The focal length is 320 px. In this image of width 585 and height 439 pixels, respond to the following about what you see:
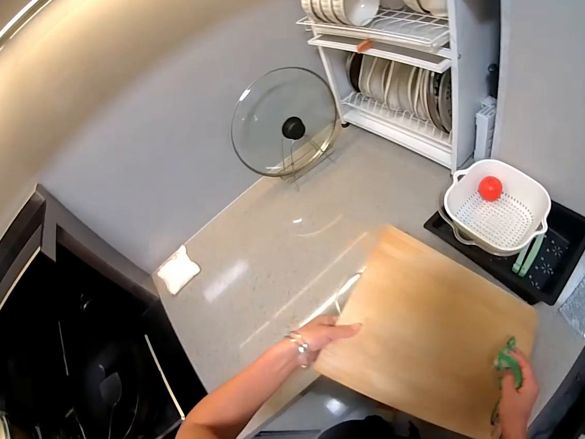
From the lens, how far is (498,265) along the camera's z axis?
0.599 meters

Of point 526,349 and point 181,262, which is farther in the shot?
point 181,262

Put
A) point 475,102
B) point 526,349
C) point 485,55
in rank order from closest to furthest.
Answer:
point 526,349, point 485,55, point 475,102

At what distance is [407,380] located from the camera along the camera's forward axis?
1.466 feet

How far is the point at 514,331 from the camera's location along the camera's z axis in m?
0.482

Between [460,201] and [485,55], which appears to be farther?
[460,201]

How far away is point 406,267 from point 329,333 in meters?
0.171

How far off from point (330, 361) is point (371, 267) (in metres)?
0.172

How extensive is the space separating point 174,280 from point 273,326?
35.2 cm

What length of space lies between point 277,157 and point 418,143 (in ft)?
1.487

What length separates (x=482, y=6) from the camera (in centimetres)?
44.6

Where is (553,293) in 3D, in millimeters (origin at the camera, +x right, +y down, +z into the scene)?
(506, 142, 462)

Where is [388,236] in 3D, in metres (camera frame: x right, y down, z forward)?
(0.171, 0.031, 0.556)

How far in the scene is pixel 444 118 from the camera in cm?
70.1

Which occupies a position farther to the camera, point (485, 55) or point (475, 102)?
point (475, 102)

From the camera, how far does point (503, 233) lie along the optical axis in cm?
62.8

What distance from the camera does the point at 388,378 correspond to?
446mm

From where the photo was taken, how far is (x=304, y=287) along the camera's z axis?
760 mm

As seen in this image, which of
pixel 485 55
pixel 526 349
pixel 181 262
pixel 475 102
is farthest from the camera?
pixel 181 262

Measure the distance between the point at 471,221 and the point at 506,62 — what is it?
38.1cm

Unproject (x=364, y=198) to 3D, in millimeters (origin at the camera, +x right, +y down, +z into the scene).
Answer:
(192, -57, 847)

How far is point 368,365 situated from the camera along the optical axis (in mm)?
456

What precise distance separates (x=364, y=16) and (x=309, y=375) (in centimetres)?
80.6
